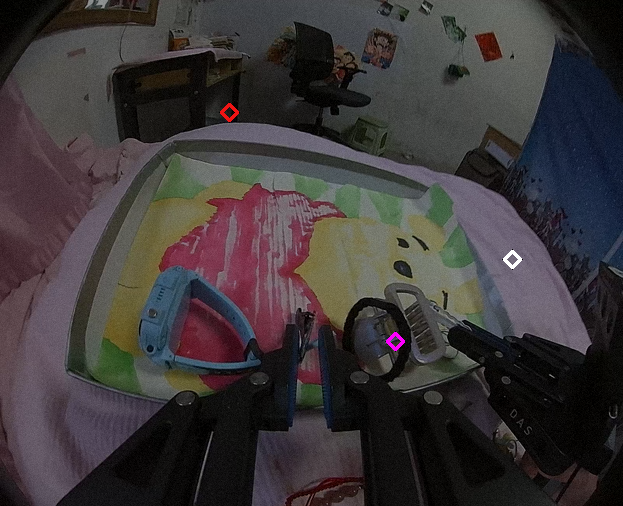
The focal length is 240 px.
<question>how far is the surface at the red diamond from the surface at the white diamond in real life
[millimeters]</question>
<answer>about 2023 mm</answer>
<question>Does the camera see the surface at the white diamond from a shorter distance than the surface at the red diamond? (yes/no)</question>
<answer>yes</answer>
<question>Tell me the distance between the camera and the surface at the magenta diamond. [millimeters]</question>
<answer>about 137 mm</answer>
